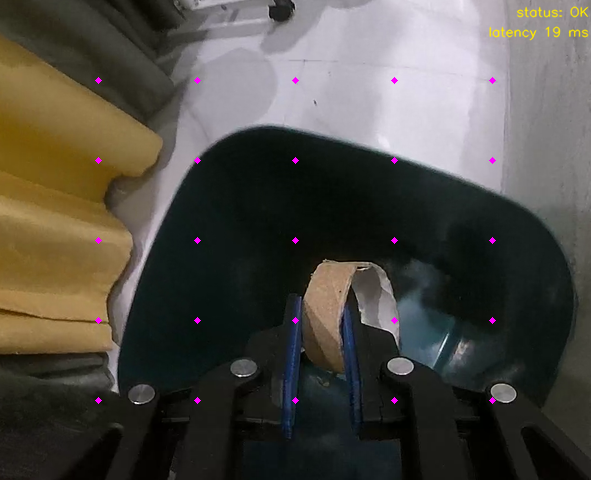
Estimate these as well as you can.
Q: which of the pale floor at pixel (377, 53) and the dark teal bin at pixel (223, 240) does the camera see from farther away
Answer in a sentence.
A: It's the pale floor.
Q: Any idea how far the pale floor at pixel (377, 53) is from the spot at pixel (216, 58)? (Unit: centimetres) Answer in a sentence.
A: It's about 31.3 cm.
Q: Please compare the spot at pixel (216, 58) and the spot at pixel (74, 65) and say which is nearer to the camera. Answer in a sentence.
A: The spot at pixel (74, 65) is closer to the camera.
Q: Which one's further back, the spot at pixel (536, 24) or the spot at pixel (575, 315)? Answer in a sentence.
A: The spot at pixel (536, 24) is farther.
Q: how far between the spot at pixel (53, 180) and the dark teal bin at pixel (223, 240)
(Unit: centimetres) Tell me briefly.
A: About 45.0 cm apart.
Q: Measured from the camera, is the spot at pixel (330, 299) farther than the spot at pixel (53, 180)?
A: no
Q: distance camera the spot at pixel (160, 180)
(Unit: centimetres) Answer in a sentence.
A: The camera is 57.5 cm from the spot at pixel (160, 180).
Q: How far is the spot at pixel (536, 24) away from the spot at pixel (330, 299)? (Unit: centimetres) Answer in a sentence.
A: I get 26.7 cm.
